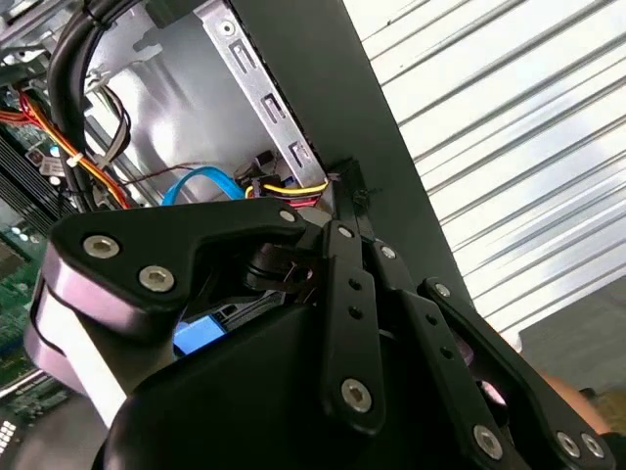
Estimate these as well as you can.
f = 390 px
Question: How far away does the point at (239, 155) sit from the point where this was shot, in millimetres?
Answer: roughly 330 millimetres

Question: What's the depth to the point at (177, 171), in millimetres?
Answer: roughly 328 millimetres

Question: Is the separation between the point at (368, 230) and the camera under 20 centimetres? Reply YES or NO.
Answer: YES

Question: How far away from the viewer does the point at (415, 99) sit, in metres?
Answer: roughly 0.338 metres

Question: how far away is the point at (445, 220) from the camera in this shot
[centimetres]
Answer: roughly 40.4 centimetres

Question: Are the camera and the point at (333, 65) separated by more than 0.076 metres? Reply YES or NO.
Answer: YES

